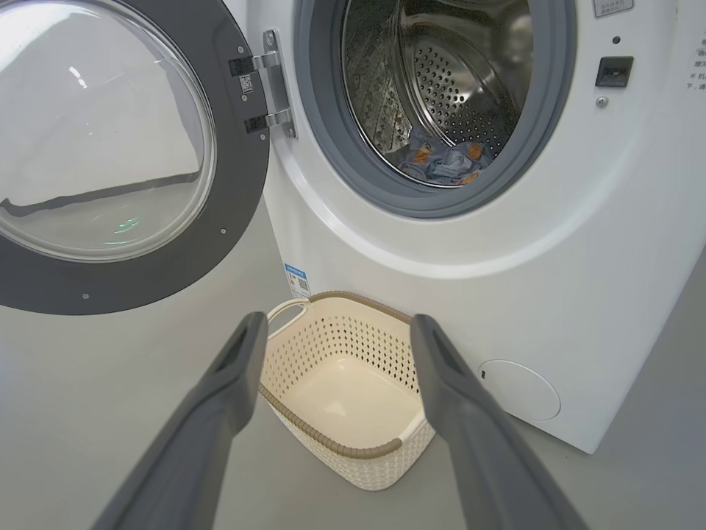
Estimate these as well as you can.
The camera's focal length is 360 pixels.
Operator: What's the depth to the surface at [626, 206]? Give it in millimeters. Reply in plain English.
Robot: Looks like 296 mm.
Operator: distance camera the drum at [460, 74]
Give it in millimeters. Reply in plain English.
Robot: 632 mm or so.
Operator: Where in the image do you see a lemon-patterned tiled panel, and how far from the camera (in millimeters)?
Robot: I can't see the lemon-patterned tiled panel here.
